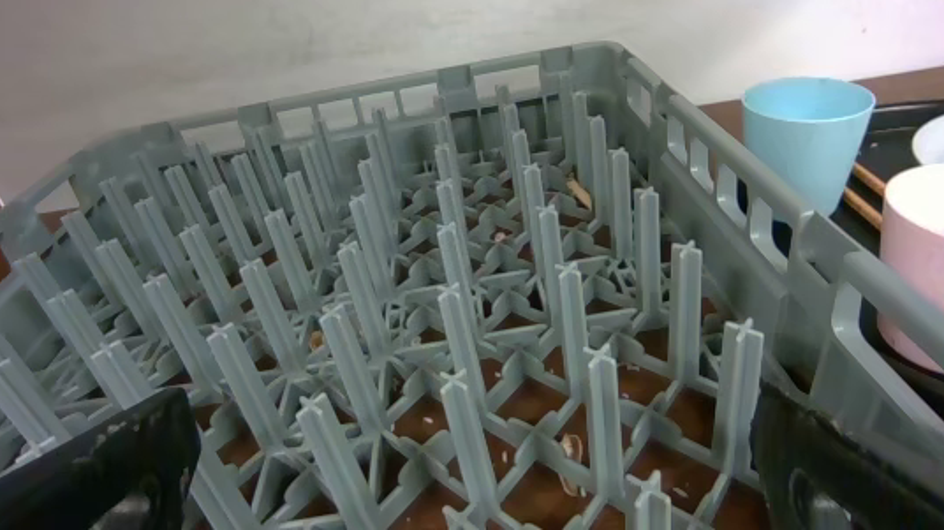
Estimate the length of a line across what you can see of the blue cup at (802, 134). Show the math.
Actual size ≈ 7.2 cm
Endpoints: (744, 113), (854, 154)
Size in pixels = sqrt((854 - 744)^2 + (154 - 113)^2) = 117 px
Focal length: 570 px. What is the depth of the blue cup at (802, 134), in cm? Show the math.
Distance from the camera = focal length * actual size / size in pixels = 570 * 7.2 / 117 = 35.1 cm
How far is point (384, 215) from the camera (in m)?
0.423
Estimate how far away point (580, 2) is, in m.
0.550
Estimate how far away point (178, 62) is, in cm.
57.3
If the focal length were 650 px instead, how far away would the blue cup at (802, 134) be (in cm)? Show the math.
Distance from the camera = focal length * actual size / size in pixels = 650 * 7.2 / 117 = 40.0 cm
